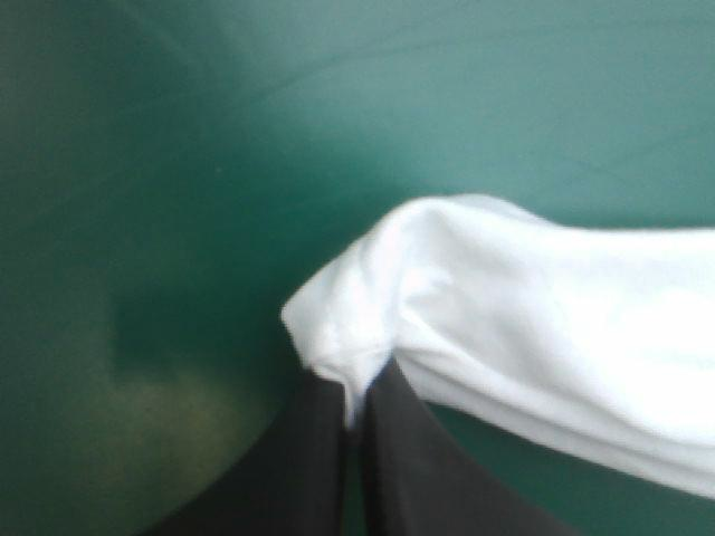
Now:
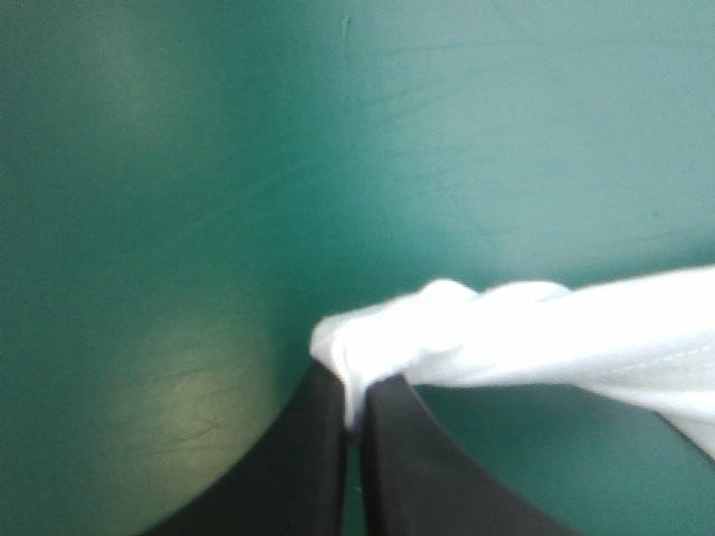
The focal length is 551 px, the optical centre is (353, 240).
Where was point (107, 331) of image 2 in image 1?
out of view
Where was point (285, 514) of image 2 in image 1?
on the gripper
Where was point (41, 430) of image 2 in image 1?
out of view
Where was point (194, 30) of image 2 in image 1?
out of view
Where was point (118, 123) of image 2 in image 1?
out of view
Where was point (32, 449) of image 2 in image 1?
out of view
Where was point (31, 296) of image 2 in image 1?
out of view
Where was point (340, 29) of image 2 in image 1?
out of view
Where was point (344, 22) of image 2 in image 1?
out of view
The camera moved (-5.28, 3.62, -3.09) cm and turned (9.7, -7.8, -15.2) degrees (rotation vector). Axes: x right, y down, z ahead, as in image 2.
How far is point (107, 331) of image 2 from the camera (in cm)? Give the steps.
Same point in image 1: out of view, so can't triangulate
Depth by eye ≈ 16.0 cm
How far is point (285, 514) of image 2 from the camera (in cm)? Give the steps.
Same point in image 1: it moves with the camera, so can't triangulate
Depth by eye ≈ 6.1 cm
